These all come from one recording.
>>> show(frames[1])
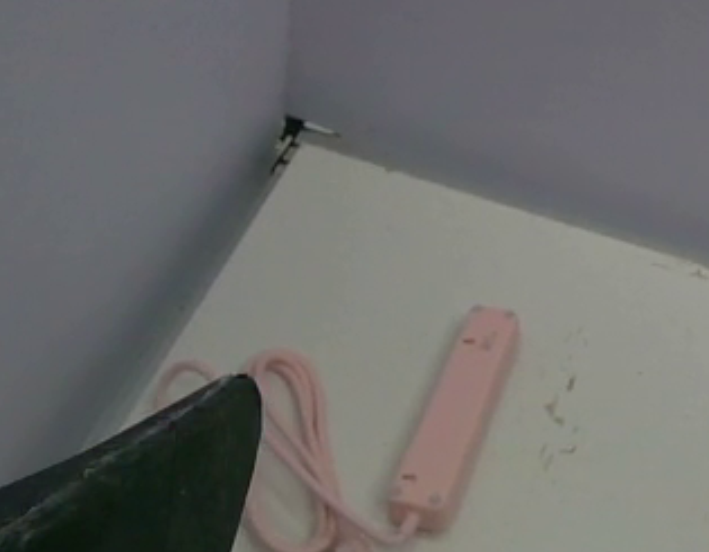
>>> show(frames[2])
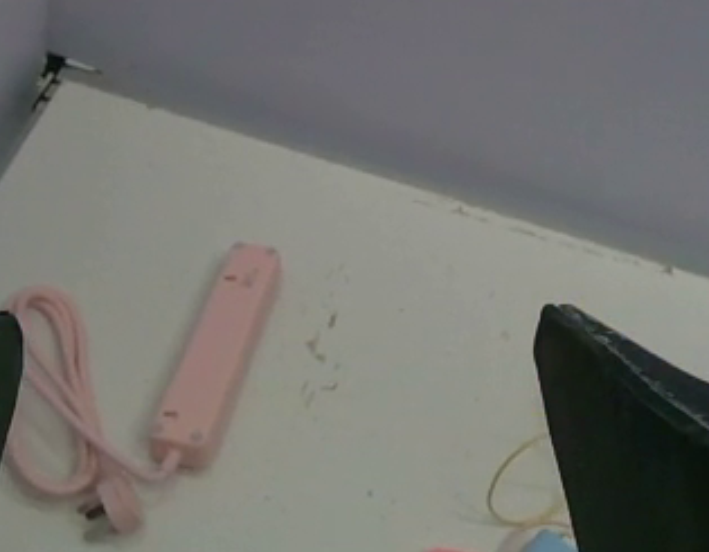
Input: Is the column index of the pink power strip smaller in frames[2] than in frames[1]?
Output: Yes.
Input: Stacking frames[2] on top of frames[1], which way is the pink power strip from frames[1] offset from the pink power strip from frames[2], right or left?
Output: Right.
